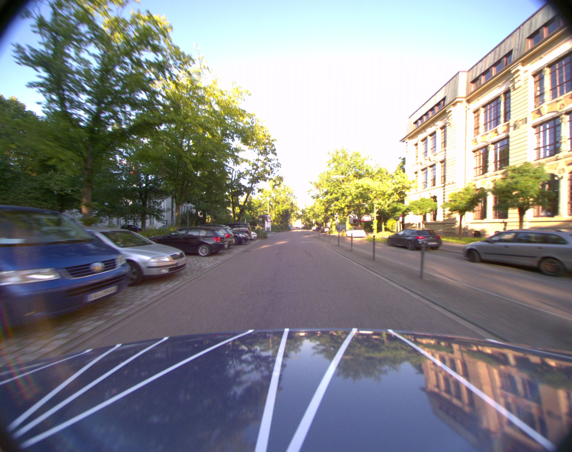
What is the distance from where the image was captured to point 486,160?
21.8m

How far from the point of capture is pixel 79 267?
325 centimetres

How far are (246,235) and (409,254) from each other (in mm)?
11246

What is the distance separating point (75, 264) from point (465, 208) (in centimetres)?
2361

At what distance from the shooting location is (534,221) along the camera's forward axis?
17269 millimetres

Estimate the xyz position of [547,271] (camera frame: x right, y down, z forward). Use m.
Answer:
(8.42, 1.39, 6.50)

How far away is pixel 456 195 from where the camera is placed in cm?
1795

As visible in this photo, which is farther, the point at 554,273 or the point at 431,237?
the point at 431,237

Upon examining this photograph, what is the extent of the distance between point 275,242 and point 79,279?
16.4 metres

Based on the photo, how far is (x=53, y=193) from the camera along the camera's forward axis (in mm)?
24552

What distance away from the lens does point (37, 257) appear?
303cm

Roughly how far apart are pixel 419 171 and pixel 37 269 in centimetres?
3826

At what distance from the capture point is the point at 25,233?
4.05m

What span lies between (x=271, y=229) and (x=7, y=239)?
43.1m

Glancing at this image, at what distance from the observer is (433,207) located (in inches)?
936

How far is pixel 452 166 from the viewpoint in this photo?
80.7 ft

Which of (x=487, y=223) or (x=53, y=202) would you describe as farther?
(x=53, y=202)

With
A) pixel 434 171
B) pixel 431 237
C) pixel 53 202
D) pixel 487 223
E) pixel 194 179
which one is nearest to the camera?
pixel 431 237

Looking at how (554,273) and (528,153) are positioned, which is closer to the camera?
(554,273)

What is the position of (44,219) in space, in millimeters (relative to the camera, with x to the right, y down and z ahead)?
(-4657, -160, 3847)

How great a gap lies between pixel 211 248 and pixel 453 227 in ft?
91.6

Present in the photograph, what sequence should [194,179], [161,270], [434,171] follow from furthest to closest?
[434,171], [194,179], [161,270]

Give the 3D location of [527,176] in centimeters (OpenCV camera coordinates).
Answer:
(1544, -329, 1291)
